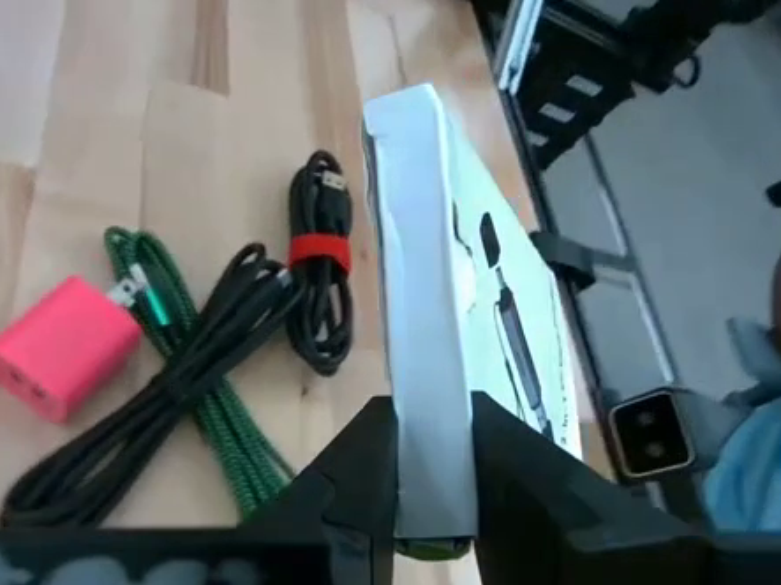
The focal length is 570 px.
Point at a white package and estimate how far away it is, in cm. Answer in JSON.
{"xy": [422, 485], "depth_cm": 9.0}
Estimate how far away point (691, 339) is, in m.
2.11
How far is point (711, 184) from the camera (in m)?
2.84
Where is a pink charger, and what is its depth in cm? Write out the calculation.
Position in the image: (62, 346)
Edges: (14, 394), (142, 272)
Size in pixels = sqrt((142 - 14)**2 + (394 - 272)**2) = 177 px
Real size ~ 6.6 cm
Distance = focal length * real size / size in pixels = 570 * 6.6 / 177 = 21.3 cm
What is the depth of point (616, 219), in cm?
223.9
